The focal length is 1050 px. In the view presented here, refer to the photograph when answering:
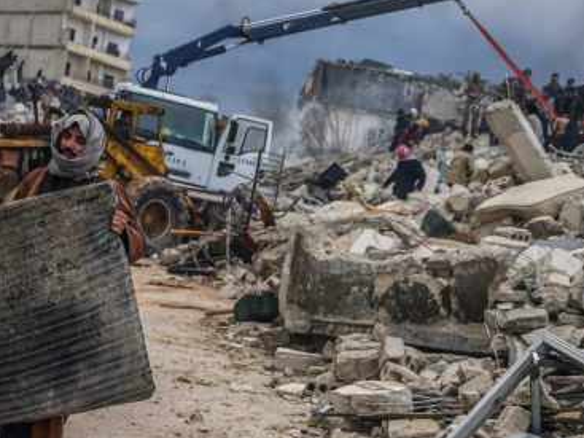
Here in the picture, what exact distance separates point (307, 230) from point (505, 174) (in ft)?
17.6

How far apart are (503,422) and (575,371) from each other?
0.54 meters

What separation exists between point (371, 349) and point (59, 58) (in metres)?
55.0

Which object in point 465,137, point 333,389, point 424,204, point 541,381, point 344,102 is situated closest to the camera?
point 541,381

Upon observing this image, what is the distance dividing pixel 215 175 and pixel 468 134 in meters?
9.46

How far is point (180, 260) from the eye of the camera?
14.2 metres

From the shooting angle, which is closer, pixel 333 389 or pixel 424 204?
pixel 333 389

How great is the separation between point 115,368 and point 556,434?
2.99 metres

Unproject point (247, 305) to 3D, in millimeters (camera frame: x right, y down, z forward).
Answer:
(-423, 816, 9915)

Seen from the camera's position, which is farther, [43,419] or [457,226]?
[457,226]

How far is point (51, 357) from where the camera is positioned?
3814mm

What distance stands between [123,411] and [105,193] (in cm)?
253

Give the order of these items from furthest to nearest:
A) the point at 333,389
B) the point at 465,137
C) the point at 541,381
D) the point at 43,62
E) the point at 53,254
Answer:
the point at 43,62
the point at 465,137
the point at 333,389
the point at 541,381
the point at 53,254

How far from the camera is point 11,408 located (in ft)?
12.5

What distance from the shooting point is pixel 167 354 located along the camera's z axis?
8.22 m

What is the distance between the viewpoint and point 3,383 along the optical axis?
384 centimetres

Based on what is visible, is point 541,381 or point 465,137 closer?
point 541,381

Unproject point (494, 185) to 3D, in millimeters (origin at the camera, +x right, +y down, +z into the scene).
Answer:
(2590, -427, 13562)

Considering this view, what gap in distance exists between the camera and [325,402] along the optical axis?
6.75 m

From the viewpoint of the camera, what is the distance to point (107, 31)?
6376 cm

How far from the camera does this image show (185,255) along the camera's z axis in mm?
14153

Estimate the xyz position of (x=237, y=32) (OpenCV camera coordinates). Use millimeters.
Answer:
(-1093, -3754, 21141)

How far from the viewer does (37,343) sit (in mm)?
3838
